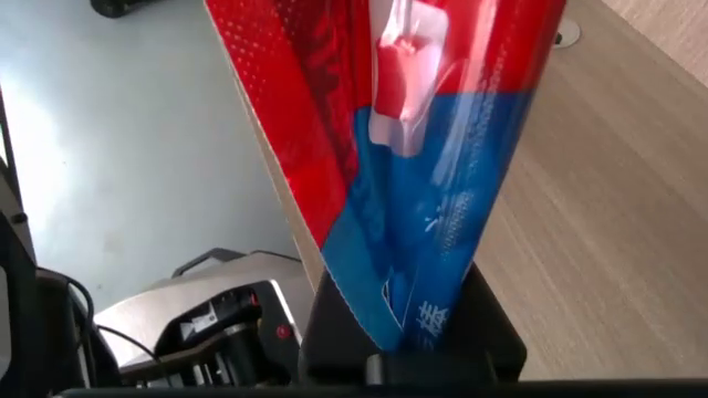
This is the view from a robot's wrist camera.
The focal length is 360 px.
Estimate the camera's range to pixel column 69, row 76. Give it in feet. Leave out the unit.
5.4
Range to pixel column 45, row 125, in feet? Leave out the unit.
5.0
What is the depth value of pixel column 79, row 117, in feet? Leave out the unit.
5.0
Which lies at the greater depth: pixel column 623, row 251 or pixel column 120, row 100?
pixel column 120, row 100
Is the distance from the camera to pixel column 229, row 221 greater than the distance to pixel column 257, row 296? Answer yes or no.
yes
